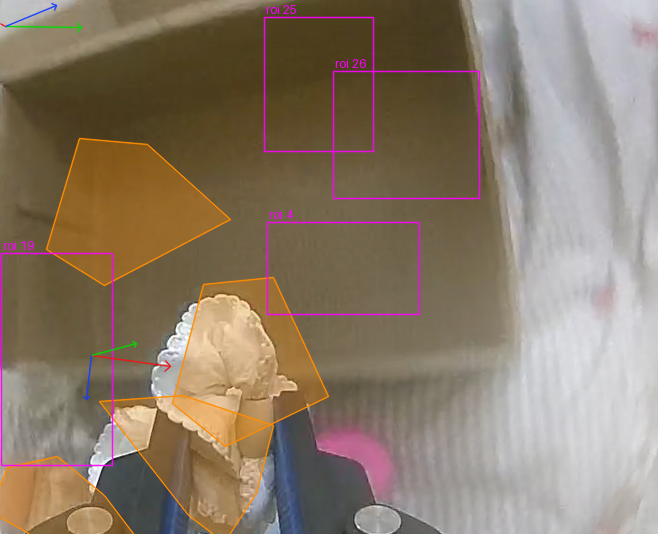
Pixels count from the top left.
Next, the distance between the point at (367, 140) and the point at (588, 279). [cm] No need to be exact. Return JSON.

{"answer_cm": 16}

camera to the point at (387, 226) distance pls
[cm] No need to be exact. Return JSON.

{"answer_cm": 35}

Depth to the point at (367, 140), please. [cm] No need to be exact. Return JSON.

{"answer_cm": 36}

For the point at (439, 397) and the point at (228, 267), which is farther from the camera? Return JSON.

{"answer": "point at (228, 267)"}

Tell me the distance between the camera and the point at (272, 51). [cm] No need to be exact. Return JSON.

{"answer_cm": 33}

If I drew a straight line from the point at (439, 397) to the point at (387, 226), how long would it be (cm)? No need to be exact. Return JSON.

{"answer_cm": 11}

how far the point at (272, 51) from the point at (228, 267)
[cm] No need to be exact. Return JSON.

{"answer_cm": 14}

